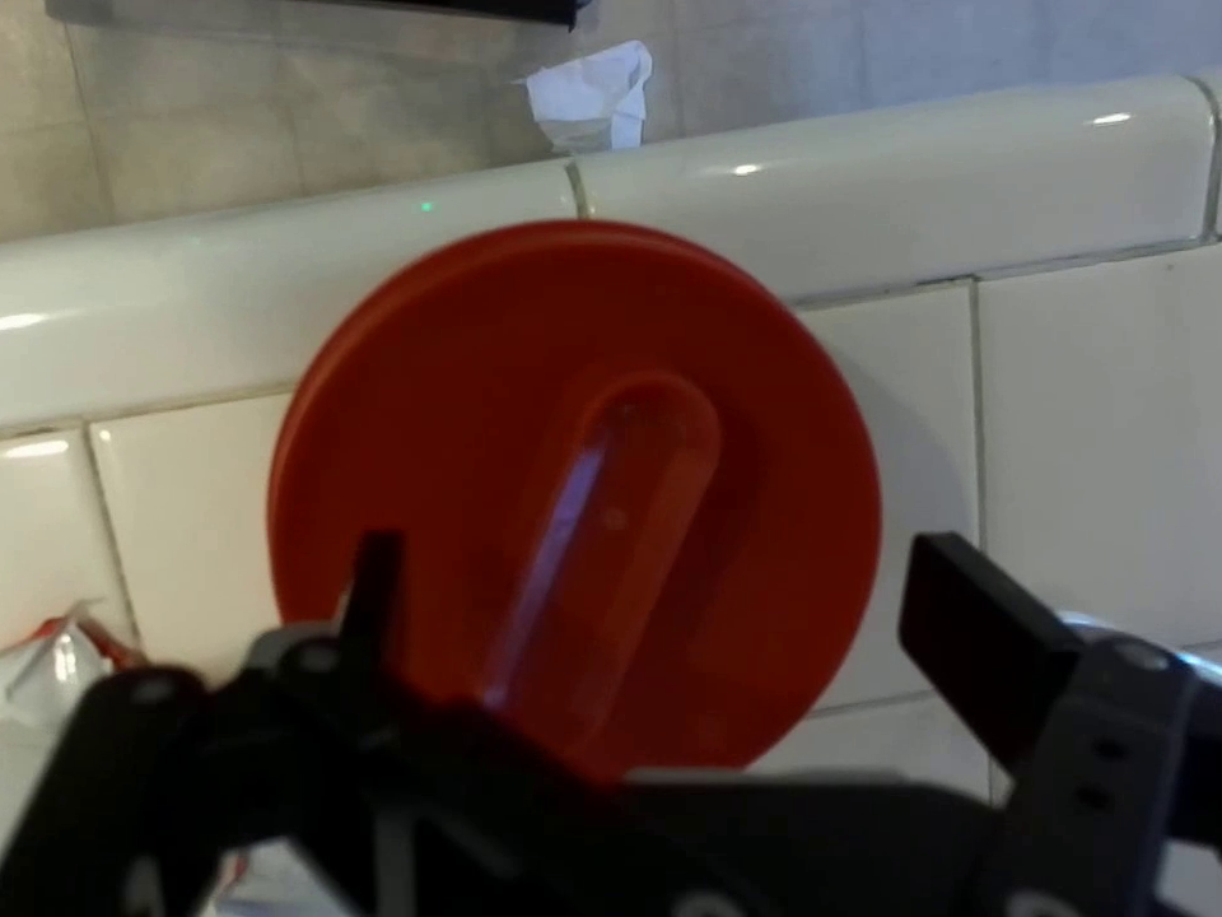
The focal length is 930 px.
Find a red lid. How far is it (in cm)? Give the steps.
Location: (575, 409)
Endpoints: (323, 351), (859, 619)
Span in pixels = √((859 − 323)² + (619 − 351)²) = 599 px
Actual span ≈ 11.1 cm
Depth = focal length × actual span ÷ span in pixels = 930 × 11.1 ÷ 599 = 17.2 cm
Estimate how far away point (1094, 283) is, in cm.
23.2
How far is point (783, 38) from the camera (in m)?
1.073
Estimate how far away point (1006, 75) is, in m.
1.104
